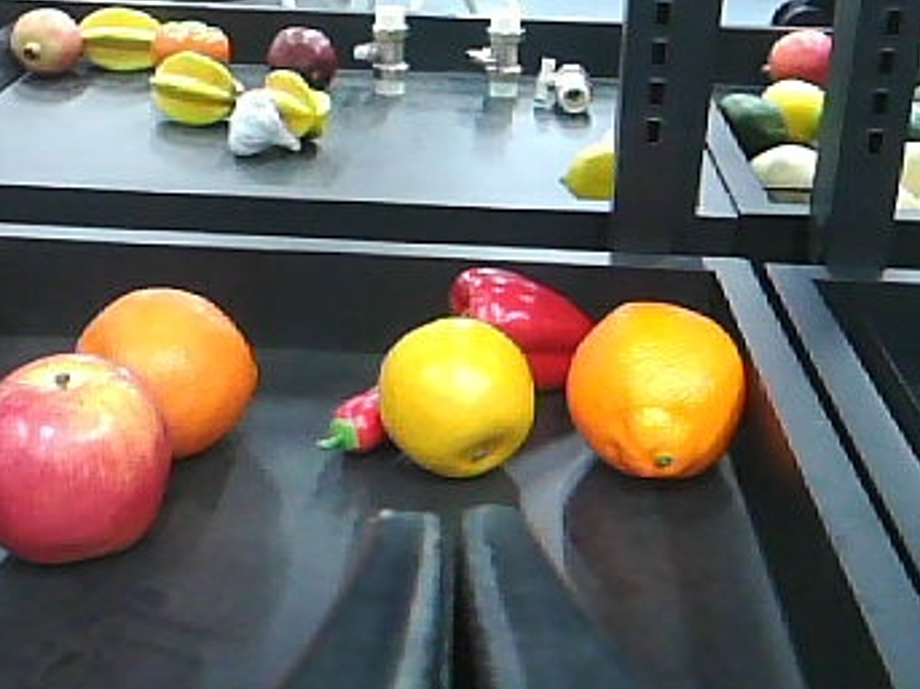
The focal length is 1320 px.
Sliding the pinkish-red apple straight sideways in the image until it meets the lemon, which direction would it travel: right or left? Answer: right
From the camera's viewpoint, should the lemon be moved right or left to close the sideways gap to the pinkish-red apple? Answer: left
